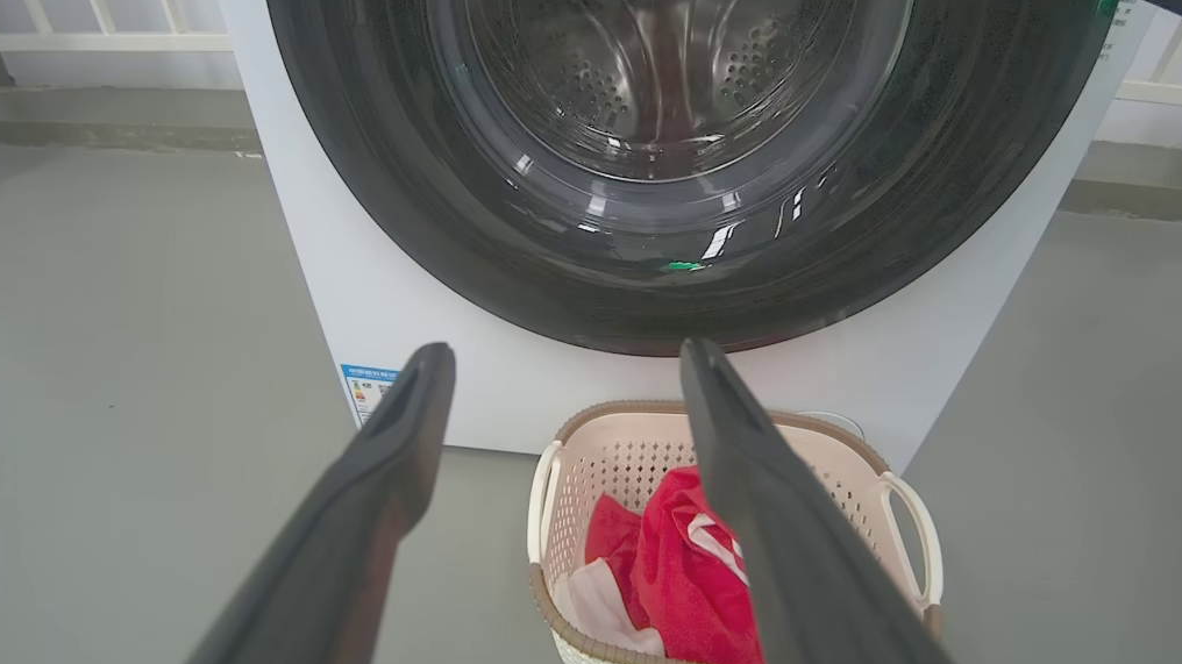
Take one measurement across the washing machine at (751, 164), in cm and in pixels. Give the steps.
Actual size ≈ 60.7 cm
Edge pixels: (269, 164), (1076, 164)
Size in pixels = 1076 - 269 = 807 px
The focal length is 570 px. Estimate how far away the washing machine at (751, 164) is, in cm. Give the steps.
Distance = focal length × actual size / size in pixels = 570 × 60.7 / 807 = 42.9 cm
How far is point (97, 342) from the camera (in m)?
0.856
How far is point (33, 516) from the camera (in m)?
0.617
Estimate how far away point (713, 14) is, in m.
0.396
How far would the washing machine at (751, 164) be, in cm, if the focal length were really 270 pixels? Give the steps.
Distance = focal length × actual size / size in pixels = 270 × 60.7 / 807 = 20.3 cm
